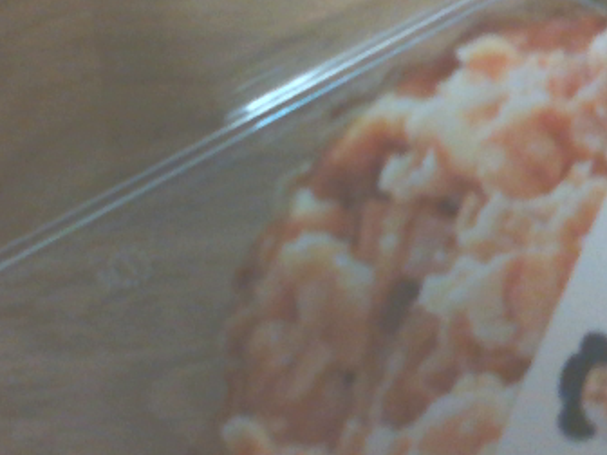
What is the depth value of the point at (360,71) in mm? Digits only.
214
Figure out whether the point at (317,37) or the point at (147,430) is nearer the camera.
point at (147,430)
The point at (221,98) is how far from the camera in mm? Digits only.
206
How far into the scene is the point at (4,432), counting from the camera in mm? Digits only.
178
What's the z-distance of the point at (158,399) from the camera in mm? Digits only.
185
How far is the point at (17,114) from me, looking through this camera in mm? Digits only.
197
